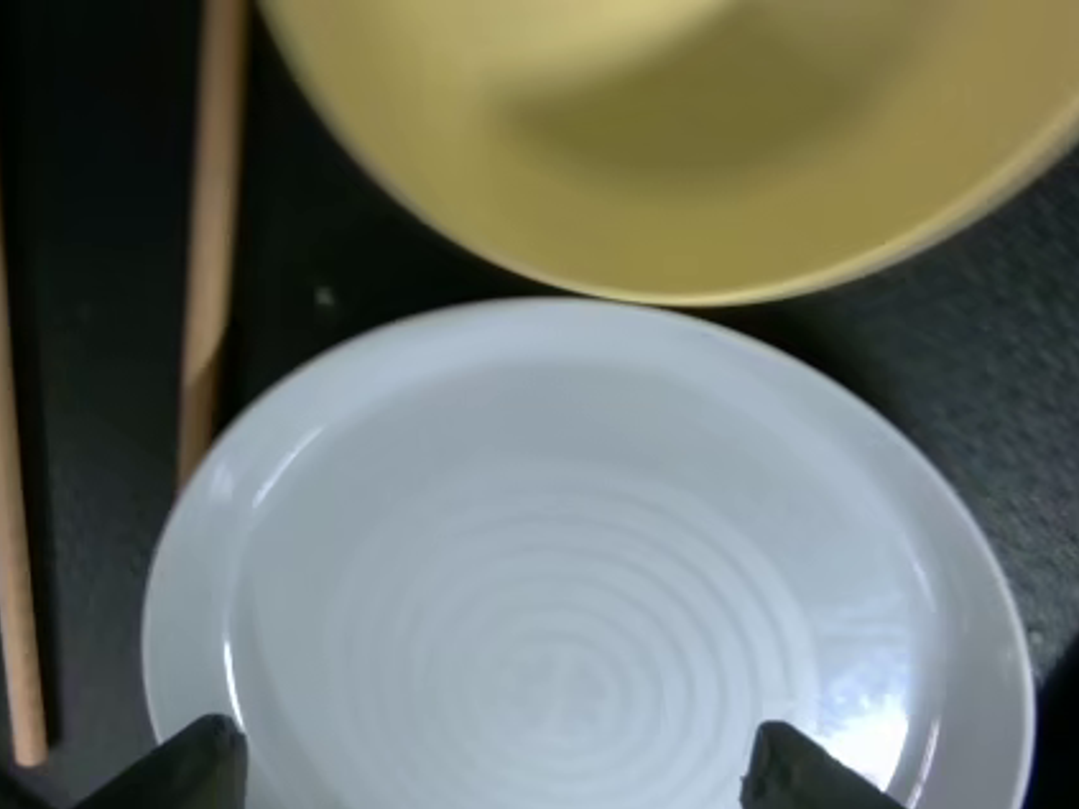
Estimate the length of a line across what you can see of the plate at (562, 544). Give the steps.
Physical span ≈ 19.1 cm
Edges: (146, 608), (1013, 608)
Span in the image = 1013 − 146 = 867 px
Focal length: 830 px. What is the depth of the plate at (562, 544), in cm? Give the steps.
Depth = focal length × physical span ÷ span in the image = 830 × 19.1 ÷ 867 = 18.3 cm
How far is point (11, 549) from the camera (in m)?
0.208
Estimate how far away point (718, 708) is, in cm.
18.8
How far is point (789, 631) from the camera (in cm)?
17.8
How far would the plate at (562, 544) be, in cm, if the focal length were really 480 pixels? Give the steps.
Depth = focal length × physical span ÷ span in the image = 480 × 19.1 ÷ 867 = 10.6 cm
